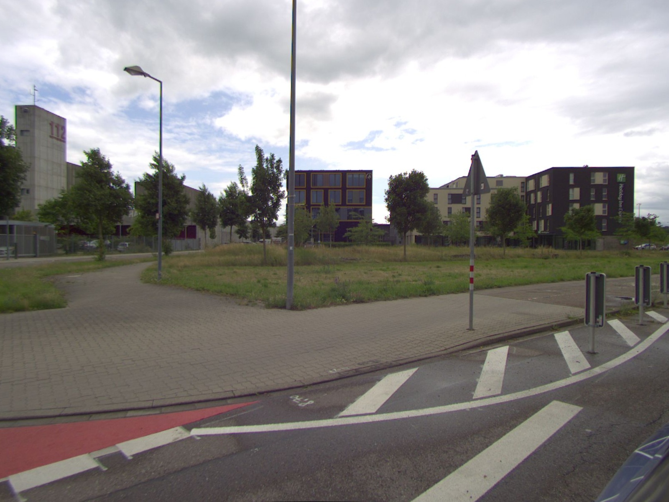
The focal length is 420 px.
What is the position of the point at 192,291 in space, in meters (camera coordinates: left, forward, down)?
(4.20, 12.04, 1.14)

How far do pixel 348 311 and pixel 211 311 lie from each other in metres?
2.85

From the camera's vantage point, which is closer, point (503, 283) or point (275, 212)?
point (503, 283)

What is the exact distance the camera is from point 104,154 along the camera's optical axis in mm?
27167

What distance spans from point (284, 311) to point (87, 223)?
41768 mm

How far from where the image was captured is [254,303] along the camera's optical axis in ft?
31.4

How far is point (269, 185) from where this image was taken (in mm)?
24081

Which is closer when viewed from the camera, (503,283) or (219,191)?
(503,283)

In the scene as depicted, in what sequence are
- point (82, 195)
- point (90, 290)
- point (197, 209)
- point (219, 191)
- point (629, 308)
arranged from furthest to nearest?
point (219, 191) → point (197, 209) → point (82, 195) → point (90, 290) → point (629, 308)

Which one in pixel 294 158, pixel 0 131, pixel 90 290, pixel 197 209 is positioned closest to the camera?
pixel 294 158

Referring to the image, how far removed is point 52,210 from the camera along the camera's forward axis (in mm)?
40277

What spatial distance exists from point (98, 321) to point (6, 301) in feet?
10.8

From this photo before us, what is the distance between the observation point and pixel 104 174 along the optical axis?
2646 centimetres

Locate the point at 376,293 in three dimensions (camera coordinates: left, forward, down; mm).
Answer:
(-1059, 10793, 1057)

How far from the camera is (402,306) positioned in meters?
9.54

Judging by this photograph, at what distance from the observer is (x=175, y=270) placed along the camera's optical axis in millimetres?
18438

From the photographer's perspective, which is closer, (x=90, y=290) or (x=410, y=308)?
(x=410, y=308)

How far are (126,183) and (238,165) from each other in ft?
30.3

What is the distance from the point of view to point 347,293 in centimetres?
1009

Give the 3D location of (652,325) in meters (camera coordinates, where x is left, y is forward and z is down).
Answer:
(-5.92, 8.08, 1.34)

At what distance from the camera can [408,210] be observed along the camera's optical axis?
32170mm

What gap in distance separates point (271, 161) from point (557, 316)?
18904 millimetres

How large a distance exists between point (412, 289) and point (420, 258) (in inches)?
873
